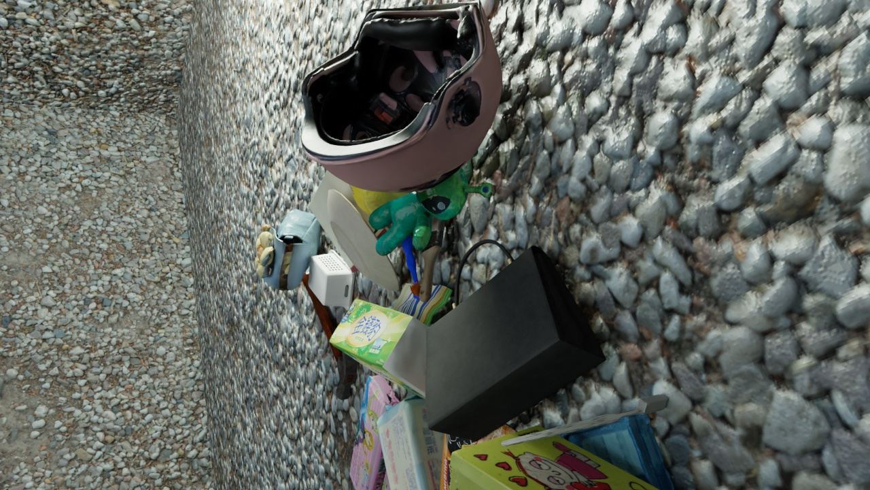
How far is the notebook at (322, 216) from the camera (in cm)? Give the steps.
Edges: (314, 191), (359, 267)
Actual span parallel to the image plane ≈ 14.9 cm
Span in pixels = sqrt((359 - 314)^2 + (267 - 191)^2) = 88 px
Focal length ≈ 620 px
Depth = focal length * actual span / span in pixels = 620 * 14.9 / 88 = 105.0 cm
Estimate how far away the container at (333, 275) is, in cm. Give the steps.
Edges: (330, 250), (330, 306)
Actual span parallel to the image plane ≈ 10.8 cm
Span in pixels = 306 - 250 = 56 px
Depth = focal length * actual span / span in pixels = 620 * 10.8 / 56 = 119.6 cm
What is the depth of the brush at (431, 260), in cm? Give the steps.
Edges: (438, 220), (420, 300)
Actual span parallel to the image plane ≈ 10.8 cm
Span in pixels = sqrt((438 - 420)^2 + (300 - 220)^2) = 82 px
Depth = focal length * actual span / span in pixels = 620 * 10.8 / 82 = 81.7 cm
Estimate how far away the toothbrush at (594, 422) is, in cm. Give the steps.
Edges: (501, 442), (668, 400)
Actual span parallel to the image plane ≈ 13.2 cm
Span in pixels = sqrt((668 - 501)^2 + (442 - 400)^2) = 172 px
Depth = focal length * actual span / span in pixels = 620 * 13.2 / 172 = 47.6 cm
